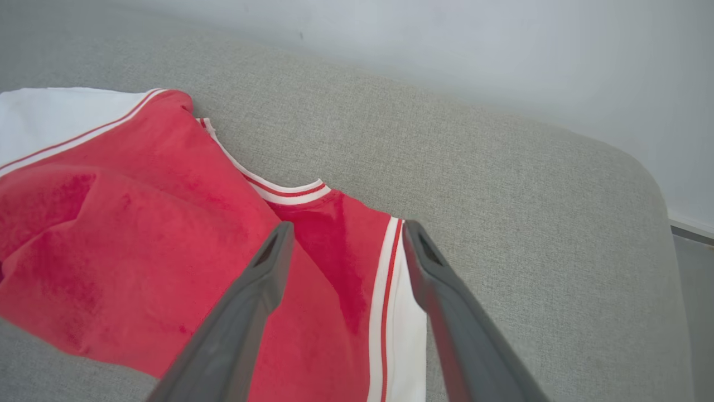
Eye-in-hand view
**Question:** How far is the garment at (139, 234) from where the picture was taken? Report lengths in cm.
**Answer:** Around 18.1 centimeters.

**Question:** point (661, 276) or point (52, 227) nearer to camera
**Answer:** Point (52, 227).

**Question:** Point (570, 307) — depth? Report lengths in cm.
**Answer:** Around 23.4 centimeters.

